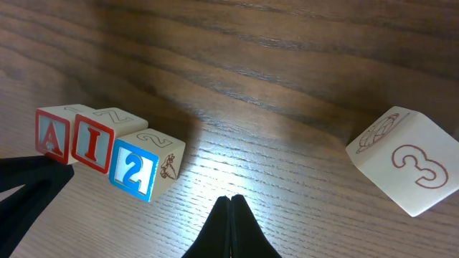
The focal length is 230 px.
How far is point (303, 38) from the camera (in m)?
0.117
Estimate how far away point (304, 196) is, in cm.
13.1
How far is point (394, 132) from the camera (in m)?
0.090
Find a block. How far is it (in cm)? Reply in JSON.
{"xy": [404, 153], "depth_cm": 8.7}
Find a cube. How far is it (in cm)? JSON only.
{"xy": [147, 150], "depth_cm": 12.3}
